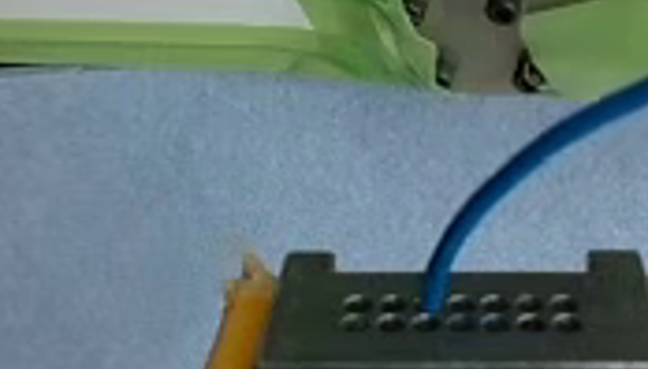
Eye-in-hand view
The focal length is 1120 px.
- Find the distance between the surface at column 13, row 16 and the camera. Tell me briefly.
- The depth is 16.8 inches.
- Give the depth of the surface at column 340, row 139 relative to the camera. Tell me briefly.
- I'd estimate 17.0 inches.
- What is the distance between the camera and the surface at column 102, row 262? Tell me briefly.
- Close to 20.2 inches.
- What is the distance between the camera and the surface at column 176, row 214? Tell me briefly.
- It's roughly 19.0 inches from the lens.
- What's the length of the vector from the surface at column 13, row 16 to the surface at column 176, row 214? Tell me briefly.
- ~4.2 inches
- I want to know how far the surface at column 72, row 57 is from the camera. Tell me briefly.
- I'd say 17.3 inches.
